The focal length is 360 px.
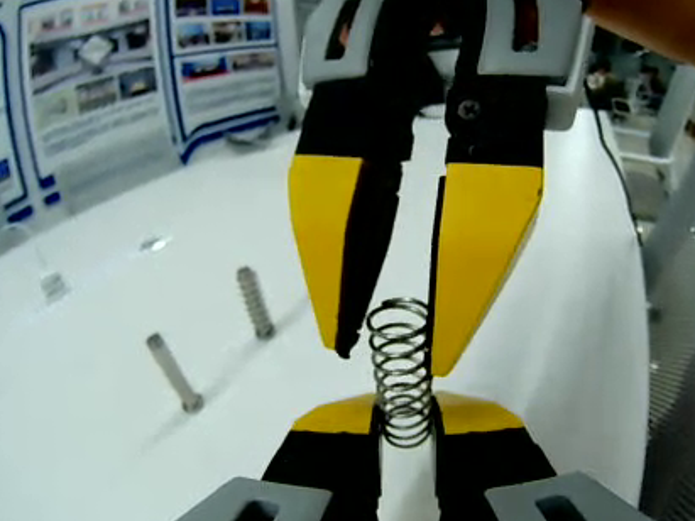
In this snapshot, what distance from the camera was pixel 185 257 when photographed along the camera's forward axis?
0.425 meters

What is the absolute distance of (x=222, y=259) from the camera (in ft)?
1.317

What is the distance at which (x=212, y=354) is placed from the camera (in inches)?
10.15

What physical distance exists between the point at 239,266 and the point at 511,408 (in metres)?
0.303

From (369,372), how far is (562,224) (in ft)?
0.927

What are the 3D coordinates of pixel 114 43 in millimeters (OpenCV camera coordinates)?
(-1442, -1201, 1492)

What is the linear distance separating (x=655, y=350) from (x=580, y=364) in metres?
0.101

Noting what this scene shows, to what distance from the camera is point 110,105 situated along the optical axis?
1628mm

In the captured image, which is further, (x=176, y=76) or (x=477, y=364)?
(x=176, y=76)

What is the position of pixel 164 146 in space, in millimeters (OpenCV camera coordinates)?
(-606, -350, 1018)

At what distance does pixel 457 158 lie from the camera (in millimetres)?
68

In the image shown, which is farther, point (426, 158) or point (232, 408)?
point (426, 158)

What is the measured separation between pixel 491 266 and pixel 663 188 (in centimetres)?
125.7

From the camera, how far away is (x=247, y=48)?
221.6cm

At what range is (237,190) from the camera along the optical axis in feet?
2.219

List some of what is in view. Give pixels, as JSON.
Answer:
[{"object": "spring", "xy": [401, 372]}]

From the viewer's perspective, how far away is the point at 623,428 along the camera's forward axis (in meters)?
0.135

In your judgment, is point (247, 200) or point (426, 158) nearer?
point (247, 200)
